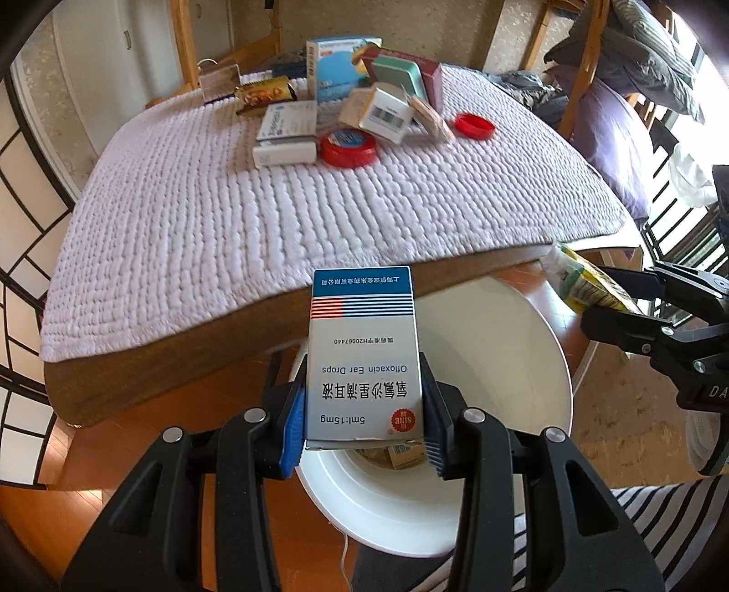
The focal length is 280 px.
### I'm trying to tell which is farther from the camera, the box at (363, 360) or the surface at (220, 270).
the surface at (220, 270)

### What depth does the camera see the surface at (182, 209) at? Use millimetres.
176 millimeters

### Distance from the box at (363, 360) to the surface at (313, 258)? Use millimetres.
86 millimeters

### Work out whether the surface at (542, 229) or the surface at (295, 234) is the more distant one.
the surface at (542, 229)

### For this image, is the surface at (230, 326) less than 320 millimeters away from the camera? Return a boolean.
true

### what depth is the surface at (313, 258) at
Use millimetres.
164 millimeters

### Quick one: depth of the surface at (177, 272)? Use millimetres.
152 millimeters

